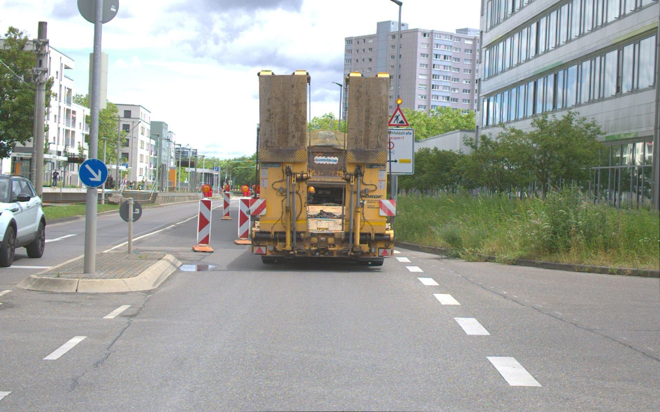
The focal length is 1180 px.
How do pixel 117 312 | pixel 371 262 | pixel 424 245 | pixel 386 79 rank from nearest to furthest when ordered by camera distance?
pixel 117 312 → pixel 386 79 → pixel 371 262 → pixel 424 245

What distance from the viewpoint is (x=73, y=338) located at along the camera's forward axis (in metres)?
11.5

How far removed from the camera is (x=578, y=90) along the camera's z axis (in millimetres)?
58059

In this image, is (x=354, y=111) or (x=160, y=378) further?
(x=354, y=111)

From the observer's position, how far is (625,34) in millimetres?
50326

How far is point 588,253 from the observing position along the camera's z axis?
72.2 feet

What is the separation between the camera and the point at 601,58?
177 ft

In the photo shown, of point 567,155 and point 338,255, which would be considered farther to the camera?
point 567,155

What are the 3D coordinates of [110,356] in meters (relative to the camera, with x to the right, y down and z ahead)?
(-1.93, 1.37, 10.44)

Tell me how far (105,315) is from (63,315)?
0.48m

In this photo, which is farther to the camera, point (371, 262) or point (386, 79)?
point (371, 262)

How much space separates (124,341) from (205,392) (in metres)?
2.77

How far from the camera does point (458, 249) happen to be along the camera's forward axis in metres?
25.8

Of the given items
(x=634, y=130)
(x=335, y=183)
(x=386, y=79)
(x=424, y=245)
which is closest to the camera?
(x=386, y=79)

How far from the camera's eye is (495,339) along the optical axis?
1193cm

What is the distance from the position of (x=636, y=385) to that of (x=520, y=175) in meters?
33.6

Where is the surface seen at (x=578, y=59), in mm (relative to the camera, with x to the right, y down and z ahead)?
(12280, -6935, 57645)

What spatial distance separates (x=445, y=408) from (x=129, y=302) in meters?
7.56

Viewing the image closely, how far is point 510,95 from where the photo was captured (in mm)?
74011

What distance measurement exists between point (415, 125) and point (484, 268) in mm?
19417

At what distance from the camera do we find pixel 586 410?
8.31 meters

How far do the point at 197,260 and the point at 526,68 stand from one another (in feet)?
163

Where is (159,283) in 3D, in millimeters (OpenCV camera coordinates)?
(-2435, 1174, 17006)
